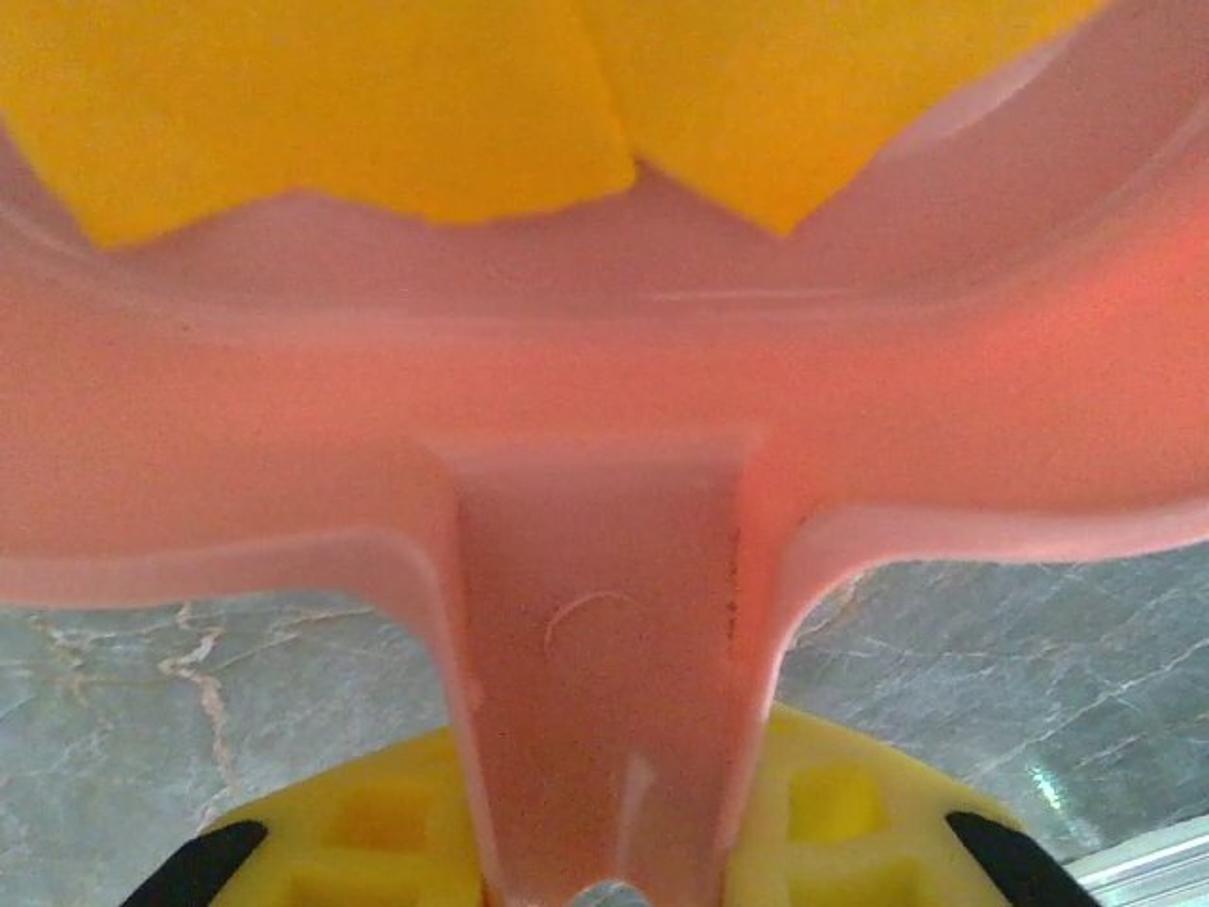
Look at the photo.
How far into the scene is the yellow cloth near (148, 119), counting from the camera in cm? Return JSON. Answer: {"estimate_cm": 6.2}
